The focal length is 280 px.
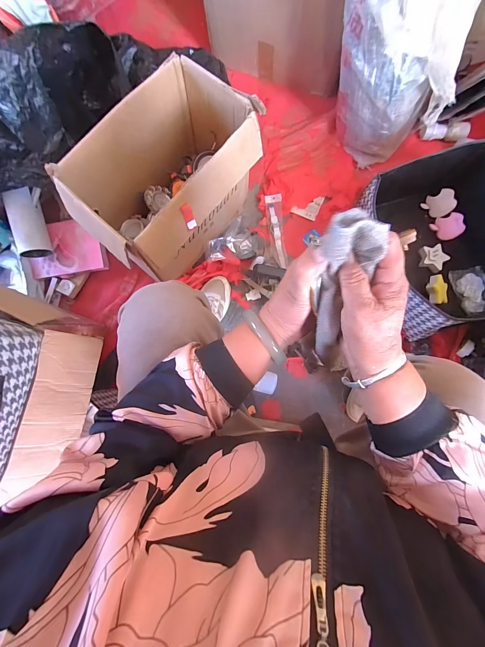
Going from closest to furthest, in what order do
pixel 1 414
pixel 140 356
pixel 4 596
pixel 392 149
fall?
pixel 4 596 → pixel 140 356 → pixel 1 414 → pixel 392 149

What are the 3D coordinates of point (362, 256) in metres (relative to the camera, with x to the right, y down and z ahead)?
(0.102, -0.057, 0.243)

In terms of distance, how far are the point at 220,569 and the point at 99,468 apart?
108 millimetres

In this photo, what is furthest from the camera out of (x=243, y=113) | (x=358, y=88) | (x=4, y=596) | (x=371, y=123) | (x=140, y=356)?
(x=371, y=123)

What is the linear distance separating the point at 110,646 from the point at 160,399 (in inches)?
7.27

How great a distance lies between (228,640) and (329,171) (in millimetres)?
1004

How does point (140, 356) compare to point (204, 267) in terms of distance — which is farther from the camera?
point (204, 267)

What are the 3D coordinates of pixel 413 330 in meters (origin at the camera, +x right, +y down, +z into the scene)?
(0.432, 0.018, 0.720)

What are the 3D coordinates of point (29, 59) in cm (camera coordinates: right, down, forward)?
(-41.1, -50.9, 54.9)

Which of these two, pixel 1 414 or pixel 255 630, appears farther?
pixel 1 414

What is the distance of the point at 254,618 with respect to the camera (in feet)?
0.469

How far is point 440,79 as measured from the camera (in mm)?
632

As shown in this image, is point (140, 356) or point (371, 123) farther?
point (371, 123)

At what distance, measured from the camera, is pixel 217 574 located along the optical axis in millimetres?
166

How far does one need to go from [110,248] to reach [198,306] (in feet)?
0.975

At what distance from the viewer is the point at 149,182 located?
2.482 ft

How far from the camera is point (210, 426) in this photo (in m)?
0.307

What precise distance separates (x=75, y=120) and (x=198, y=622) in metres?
0.967

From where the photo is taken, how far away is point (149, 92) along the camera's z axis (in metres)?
0.580

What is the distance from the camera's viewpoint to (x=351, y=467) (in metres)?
0.252

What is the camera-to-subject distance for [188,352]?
318mm

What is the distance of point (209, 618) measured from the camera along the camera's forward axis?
0.481 ft

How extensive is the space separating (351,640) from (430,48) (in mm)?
895
